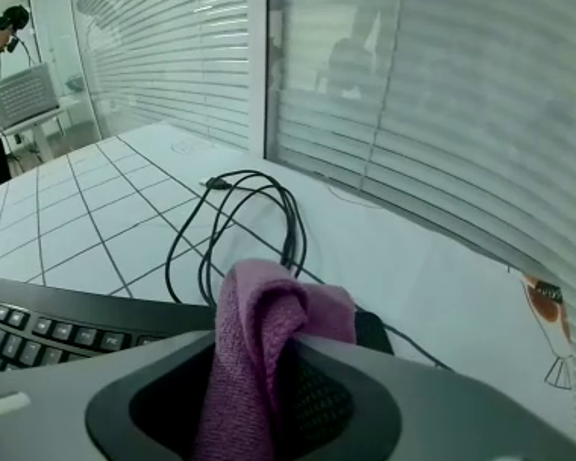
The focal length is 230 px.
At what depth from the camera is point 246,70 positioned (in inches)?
12.68

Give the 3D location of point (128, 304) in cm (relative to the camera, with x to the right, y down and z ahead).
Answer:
(-10.0, 4.9, 12.1)

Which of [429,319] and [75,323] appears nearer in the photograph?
[75,323]

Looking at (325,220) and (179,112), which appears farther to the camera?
(179,112)

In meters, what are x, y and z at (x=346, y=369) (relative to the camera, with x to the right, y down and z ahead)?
(0.021, 0.047, 0.073)

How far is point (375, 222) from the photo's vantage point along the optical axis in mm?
252

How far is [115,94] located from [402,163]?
980 mm

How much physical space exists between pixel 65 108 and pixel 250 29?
1486mm

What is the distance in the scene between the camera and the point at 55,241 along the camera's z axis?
17.4 centimetres

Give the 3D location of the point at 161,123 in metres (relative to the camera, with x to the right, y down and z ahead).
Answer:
(-0.311, -0.272, 0.485)

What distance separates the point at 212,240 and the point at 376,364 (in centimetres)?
14.8

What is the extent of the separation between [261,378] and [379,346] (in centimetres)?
7.7

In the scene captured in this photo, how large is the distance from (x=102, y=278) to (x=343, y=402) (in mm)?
200

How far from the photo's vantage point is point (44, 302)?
10.4 cm

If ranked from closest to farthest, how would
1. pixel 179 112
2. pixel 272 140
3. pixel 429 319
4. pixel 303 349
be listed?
1. pixel 303 349
2. pixel 429 319
3. pixel 272 140
4. pixel 179 112

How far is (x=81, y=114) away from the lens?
0.976m

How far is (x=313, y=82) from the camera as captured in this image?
0.287m

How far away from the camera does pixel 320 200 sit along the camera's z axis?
0.274 meters

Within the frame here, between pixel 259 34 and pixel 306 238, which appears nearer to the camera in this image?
pixel 306 238

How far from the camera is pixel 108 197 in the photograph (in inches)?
9.53

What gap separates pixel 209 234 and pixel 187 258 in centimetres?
3.6

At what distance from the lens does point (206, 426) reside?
0.076 m

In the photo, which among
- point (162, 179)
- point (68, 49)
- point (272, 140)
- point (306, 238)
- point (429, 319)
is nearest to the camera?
point (429, 319)
